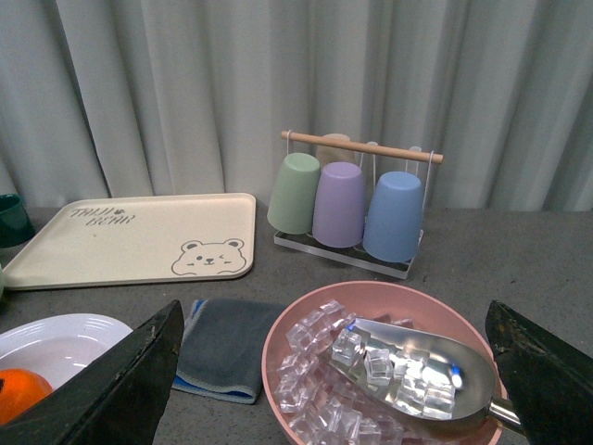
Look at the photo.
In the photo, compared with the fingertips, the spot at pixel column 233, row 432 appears lower.
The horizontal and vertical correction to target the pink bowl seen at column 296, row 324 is 9 mm left and 200 mm down.
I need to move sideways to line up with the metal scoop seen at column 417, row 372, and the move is 94 mm right.
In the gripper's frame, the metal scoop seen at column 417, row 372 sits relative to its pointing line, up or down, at 194 mm down.
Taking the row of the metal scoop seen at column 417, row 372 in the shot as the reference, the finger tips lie above it.
